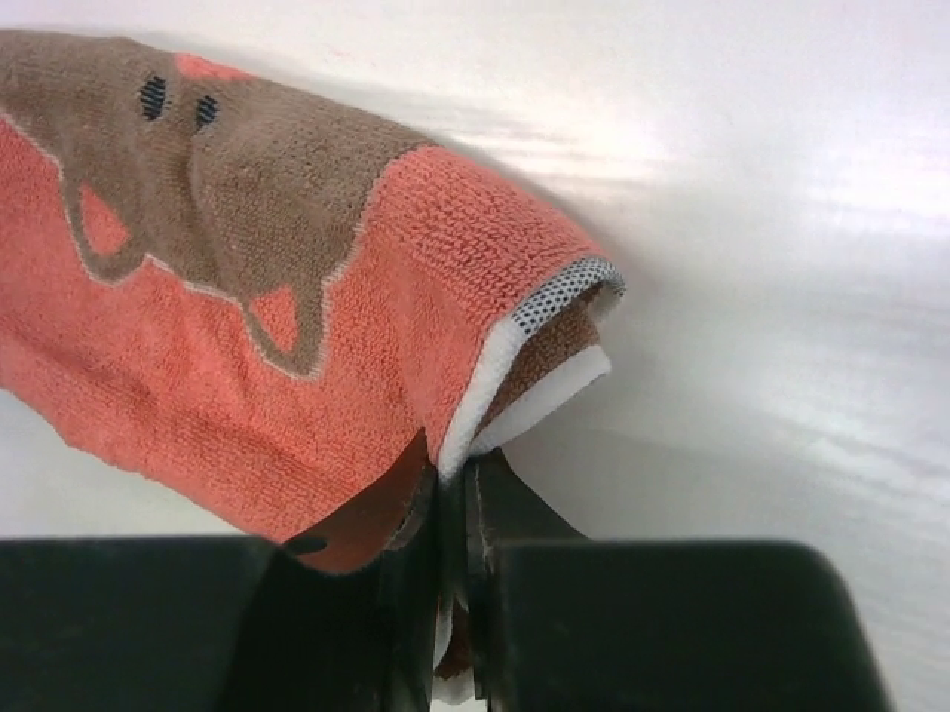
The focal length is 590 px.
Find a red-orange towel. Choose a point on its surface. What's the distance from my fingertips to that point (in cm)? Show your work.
Where the fingertips would meet: at (457, 436), depth ≈ 14.9 cm
Red-orange towel: at (259, 285), depth ≈ 15.6 cm
Ahead = object depth − fingertip depth = 15.6 − 14.9 = 0.7 cm
Right of the fingertips ≈ -5.3 cm
Down from the fingertips ≈ -3.9 cm
Straight-line distance = √(ahead² + right² + down²) = √(0.7² + (-5.3)² + (-3.9)²) = 6.6 cm
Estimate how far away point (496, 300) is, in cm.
10.8
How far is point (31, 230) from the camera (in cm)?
20.1
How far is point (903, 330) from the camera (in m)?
0.120
